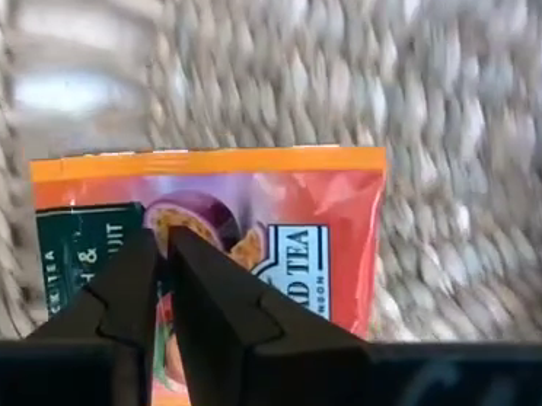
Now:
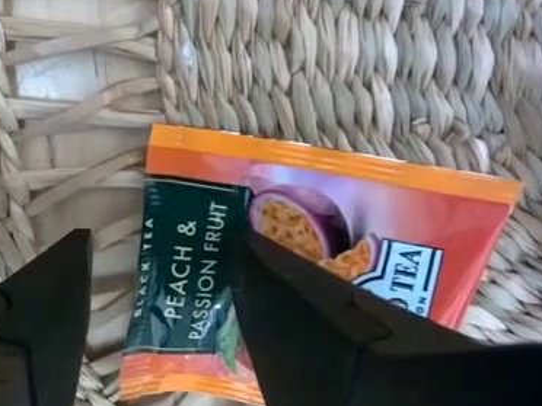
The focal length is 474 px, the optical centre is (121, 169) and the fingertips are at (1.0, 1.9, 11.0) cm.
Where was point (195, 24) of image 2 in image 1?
[189, 55]
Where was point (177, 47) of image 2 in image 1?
[169, 76]
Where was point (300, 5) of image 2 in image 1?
[294, 48]
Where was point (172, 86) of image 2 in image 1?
[161, 115]
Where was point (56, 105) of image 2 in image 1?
[46, 117]
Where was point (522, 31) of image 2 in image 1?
[516, 101]
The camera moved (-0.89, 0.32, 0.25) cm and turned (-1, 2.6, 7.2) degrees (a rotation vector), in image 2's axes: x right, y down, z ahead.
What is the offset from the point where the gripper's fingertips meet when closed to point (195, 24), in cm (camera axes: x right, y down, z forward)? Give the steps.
Same point in image 1: (189, 55)
Lens distortion: small
Corrected for the turn = (189, 55) rotated by (1, -2.6, -7.2) degrees = (152, 41)
Shift in x = 152 - 195 = -43 px
Pixels from centre = 152 - 121 = 31 px
Depth = (focal length * move right - pixels from centre * move ahead) / shift = (474 * (-0.89) - 31 * 0.25) / (-43) = (-421.86 - 7.75) / (-43) = -429.61 / (-43) = 10.0 cm
Right of the camera = (x - centre x) * depth / focal length = (195 - 121) * 10.0 / 474 = 1.6 cm
Down from the camera = (y - centre y) * depth / focal length = (24 - 169) * 10.0 / 474 = -3.1 cm
From the fingertips = (right, down, depth) - fingertips = (1.6, -3.1, 10.0) - (1.0, 1.9, 11.0) = (0.6, -5.0, -1.0) cm
Is that point where the fingertips would close? no
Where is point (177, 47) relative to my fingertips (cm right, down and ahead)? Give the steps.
Same point in image 1: (169, 76)
Lens distortion: small
Corrected for the turn = (169, 76) rotated by (1, -2.6, -7.2) degrees = (135, 64)
Shift in x = 135 - 177 = -42 px
Pixels from centre = 135 - 121 = 14 px
Depth = (focal length * move right - pixels from centre * move ahead) / shift = (474 * (-0.89) - 14 * 0.25) / (-42) = (-421.86 - 3.5) / (-42) = -425.36 / (-42) = 10.1 cm
Right of the camera = (x - centre x) * depth / focal length = (177 - 121) * 10.1 / 474 = 1.2 cm
Down from the camera = (y - centre y) * depth / focal length = (47 - 169) * 10.1 / 474 = -2.6 cm
From the fingertips = (right, down, depth) - fingertips = (1.2, -2.6, 10.1) - (1.0, 1.9, 11.0) = (0.2, -4.5, -0.9) cm
Is that point where the fingertips would close? no
